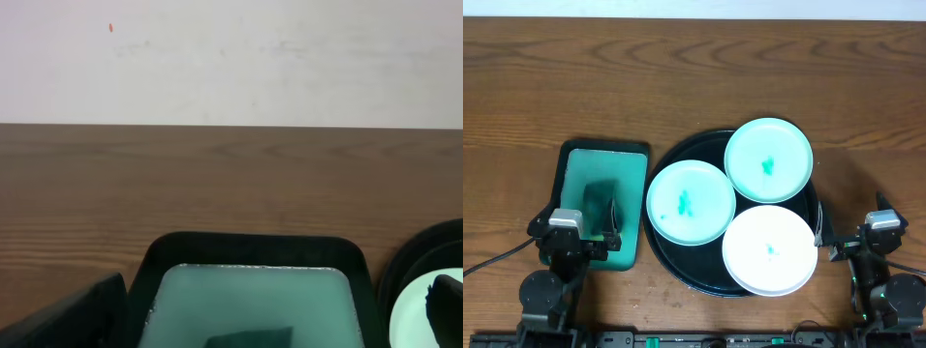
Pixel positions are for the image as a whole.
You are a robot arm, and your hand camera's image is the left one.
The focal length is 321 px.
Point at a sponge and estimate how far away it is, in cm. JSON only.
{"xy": [248, 341], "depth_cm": 23.9}
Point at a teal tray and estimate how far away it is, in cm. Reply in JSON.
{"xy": [257, 249], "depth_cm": 30.7}
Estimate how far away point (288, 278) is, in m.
0.295
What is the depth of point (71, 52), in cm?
52.3
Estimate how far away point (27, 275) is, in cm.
29.0
